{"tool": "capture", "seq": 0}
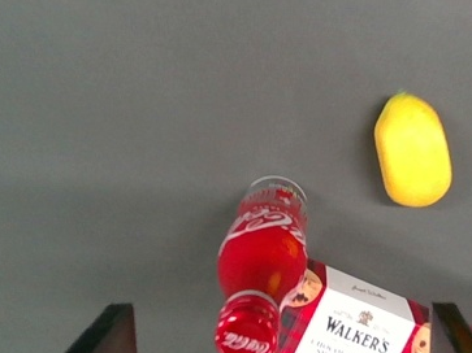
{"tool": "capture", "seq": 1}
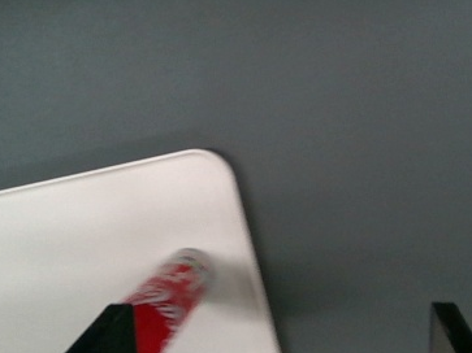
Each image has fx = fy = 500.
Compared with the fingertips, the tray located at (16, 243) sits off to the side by 28.6 centimetres left.
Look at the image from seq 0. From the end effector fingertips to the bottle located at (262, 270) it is 10.7 centimetres.
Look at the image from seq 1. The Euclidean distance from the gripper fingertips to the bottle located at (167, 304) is 26.4 centimetres.
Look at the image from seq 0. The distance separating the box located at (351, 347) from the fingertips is 24.9 centimetres.
